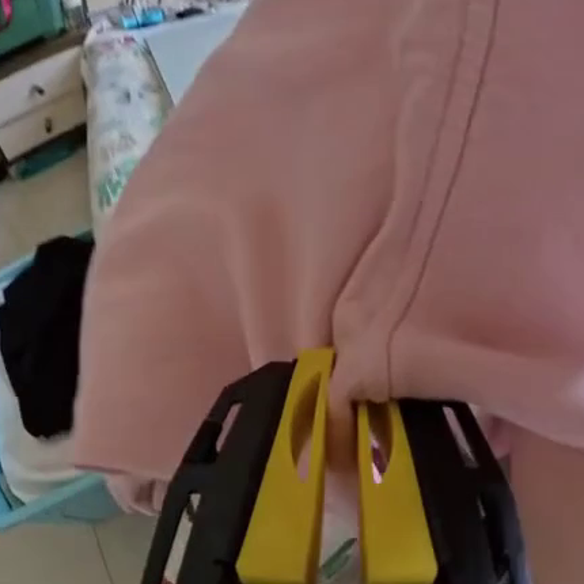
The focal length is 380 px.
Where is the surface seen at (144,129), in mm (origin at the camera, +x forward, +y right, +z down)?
(662, -278, -305)

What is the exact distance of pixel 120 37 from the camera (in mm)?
1259

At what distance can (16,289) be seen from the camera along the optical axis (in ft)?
2.258

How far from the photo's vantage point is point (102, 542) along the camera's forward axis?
64.1 cm

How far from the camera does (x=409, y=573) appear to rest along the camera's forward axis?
5.2 cm

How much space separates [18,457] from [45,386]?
146 mm

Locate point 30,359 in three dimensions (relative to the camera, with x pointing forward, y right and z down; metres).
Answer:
(0.580, -0.462, 0.101)

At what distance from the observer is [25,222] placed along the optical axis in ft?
4.554

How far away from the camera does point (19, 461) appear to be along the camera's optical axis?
533 millimetres

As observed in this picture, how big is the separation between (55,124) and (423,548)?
2027mm

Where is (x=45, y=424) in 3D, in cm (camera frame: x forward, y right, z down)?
(54.0, -41.7, 20.2)

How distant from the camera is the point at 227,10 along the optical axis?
1405 mm

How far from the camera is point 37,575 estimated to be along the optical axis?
0.580 meters

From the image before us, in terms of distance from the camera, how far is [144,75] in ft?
2.951
